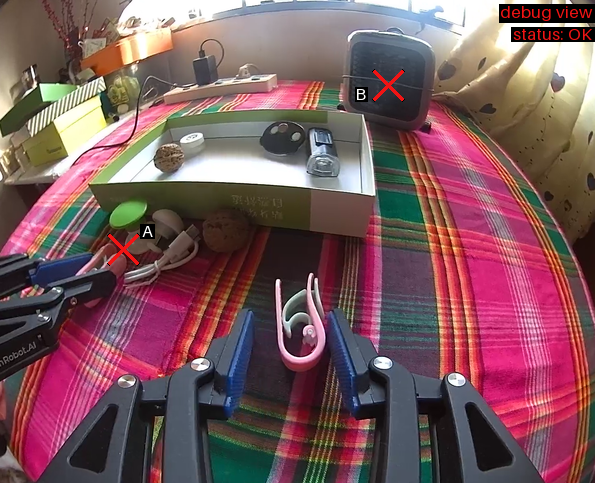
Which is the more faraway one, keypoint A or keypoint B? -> Keypoint B, I'd say.
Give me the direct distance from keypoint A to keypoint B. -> Roughly 33.2 centimeters in a straight line.
